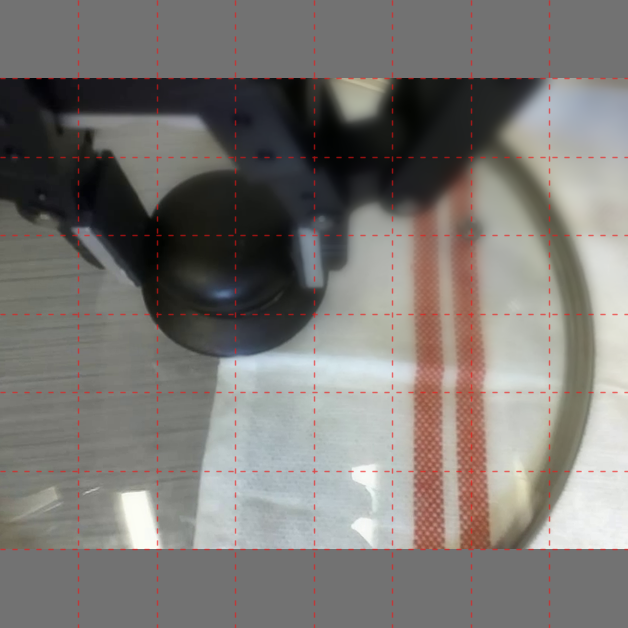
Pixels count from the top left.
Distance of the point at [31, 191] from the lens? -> about 11.8 centimeters
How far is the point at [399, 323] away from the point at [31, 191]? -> about 13.3 centimeters
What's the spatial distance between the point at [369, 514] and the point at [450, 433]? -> about 3.9 centimeters
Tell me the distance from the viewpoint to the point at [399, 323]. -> about 21.1 centimeters
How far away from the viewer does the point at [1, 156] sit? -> about 9.9 centimeters
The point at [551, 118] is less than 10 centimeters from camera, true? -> nope
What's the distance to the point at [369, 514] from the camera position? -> about 18.4 centimeters
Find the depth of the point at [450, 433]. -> about 19.5 centimeters
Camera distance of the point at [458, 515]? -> about 18.4 centimeters
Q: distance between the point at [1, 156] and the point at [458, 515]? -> about 16.2 centimeters
